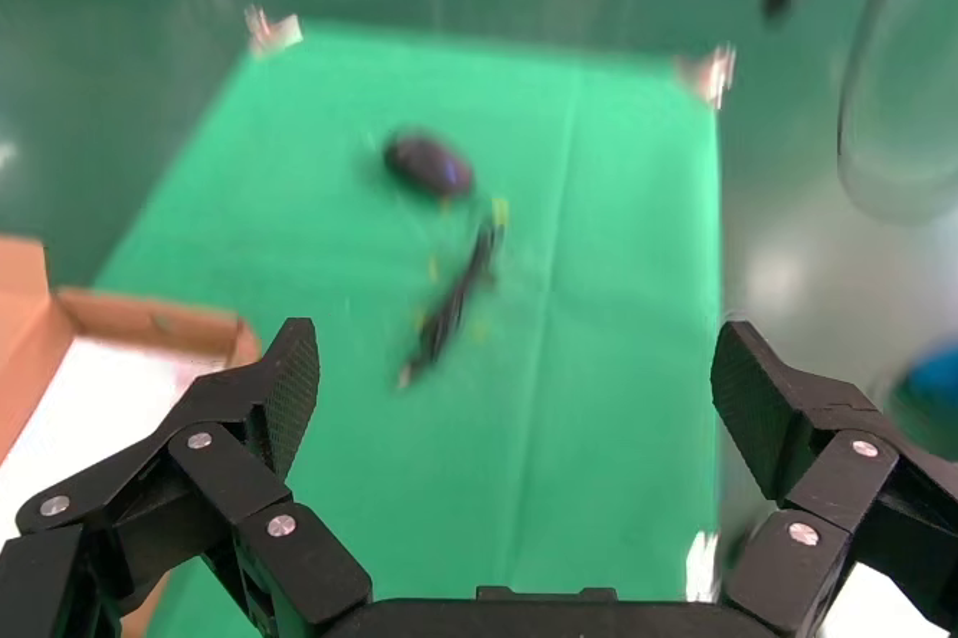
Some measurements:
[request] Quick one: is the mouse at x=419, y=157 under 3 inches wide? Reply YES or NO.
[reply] YES
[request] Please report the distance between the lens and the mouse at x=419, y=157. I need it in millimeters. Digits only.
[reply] 631
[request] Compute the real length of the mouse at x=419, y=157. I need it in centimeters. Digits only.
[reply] 10.0
